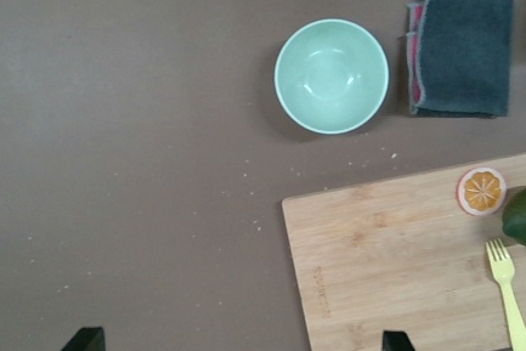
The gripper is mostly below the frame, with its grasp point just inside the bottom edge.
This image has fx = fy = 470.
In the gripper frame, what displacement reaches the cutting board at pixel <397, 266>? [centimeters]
15.7 cm right, 10.1 cm down, 39.0 cm forward
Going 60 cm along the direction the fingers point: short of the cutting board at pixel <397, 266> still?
no
